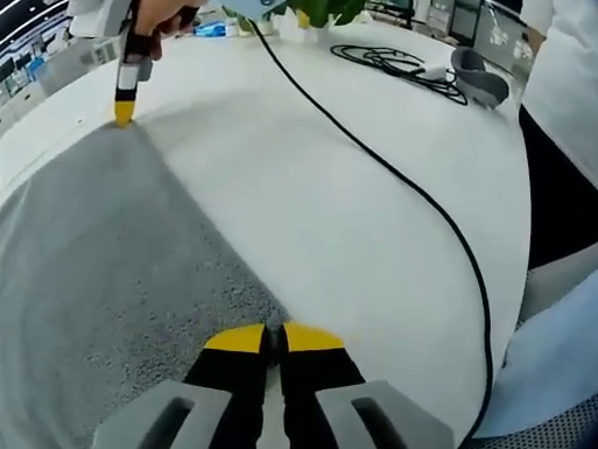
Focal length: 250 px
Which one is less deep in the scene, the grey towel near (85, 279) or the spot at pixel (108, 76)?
The nearer one is the grey towel near (85, 279).
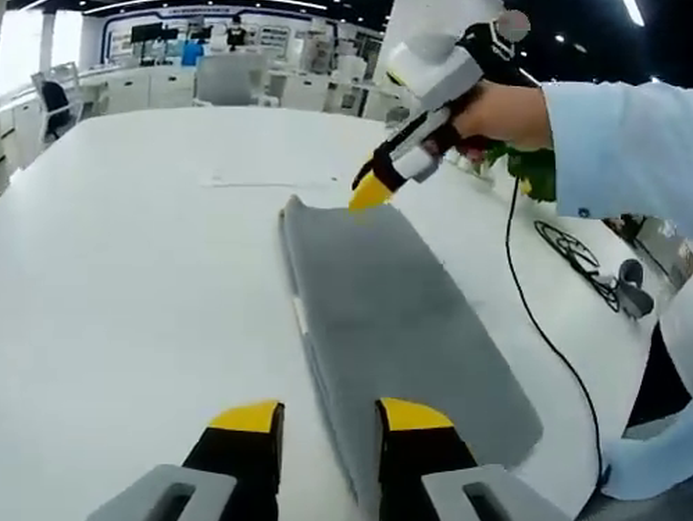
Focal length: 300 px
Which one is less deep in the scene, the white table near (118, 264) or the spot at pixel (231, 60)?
The nearer one is the white table near (118, 264).
